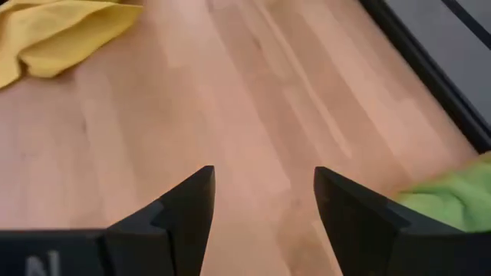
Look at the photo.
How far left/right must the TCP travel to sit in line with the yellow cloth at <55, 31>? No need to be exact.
left by 300 mm
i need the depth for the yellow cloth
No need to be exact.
~379 mm
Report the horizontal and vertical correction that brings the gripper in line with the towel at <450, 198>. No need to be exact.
right by 199 mm, down by 91 mm
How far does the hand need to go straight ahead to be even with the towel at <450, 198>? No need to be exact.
~118 mm
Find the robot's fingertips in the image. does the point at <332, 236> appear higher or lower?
lower
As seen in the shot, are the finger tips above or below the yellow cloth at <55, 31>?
below
